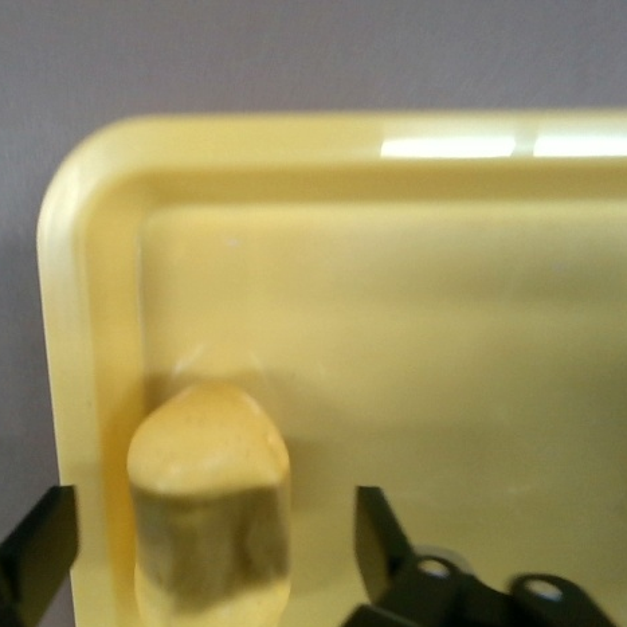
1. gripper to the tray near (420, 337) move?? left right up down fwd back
Right by 7.2 cm, up by 5.6 cm, forward by 3.0 cm.
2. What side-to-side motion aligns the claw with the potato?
Left by 0.2 cm.
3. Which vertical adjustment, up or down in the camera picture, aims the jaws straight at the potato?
Up.
